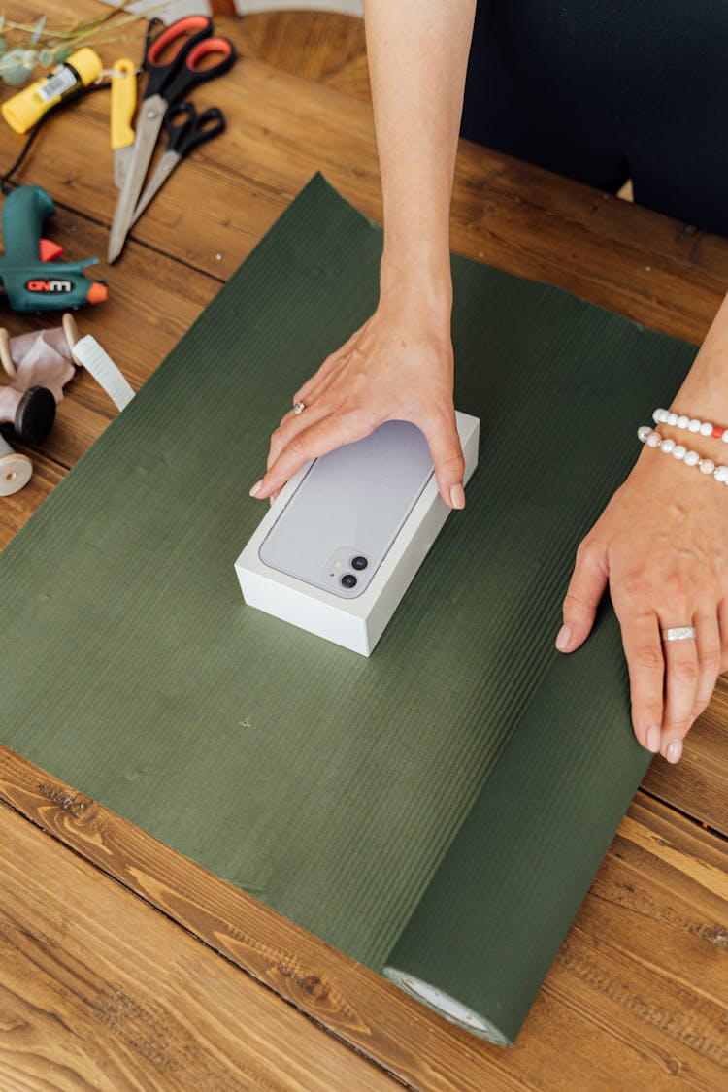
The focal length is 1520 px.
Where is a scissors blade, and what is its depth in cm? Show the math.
Pixel: (135, 172)
Endpoints: (110, 263), (157, 95)
Size in pixels = √((157 - 110)² + (263 - 95)²) = 174 px
Real size ≈ 14.0 cm
Distance = focal length · real size / size in pixels = 1520 · 14.0 / 174 = 122.3 cm
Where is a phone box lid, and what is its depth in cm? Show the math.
Pixel: (383, 582)
Endpoints: (274, 614), (477, 460)
Size in pixels = √((477 - 274)² + (614 - 460)²) = 255 px
Real size ≈ 16.4 cm
Distance = focal length · real size / size in pixels = 1520 · 16.4 / 255 = 97.8 cm
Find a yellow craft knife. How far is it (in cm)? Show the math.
Pixel: (122, 115)
Endpoints: (120, 188), (124, 57)
Size in pixels = √((124 - 120)² + (188 - 57)²) = 131 px
Real size ≈ 10.7 cm
Distance = focal length · real size / size in pixels = 1520 · 10.7 / 131 = 124.2 cm
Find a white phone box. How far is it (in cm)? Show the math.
Pixel: (350, 534)
Endpoints: (277, 617), (457, 413)
Size in pixels = √((457 - 277)² + (617 - 413)²) = 272 px
Real size ≈ 17.5 cm
Distance = focal length · real size / size in pixels = 1520 · 17.5 / 272 = 97.8 cm
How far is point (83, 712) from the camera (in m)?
0.993
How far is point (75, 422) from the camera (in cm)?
112.2
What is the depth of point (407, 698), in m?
0.976
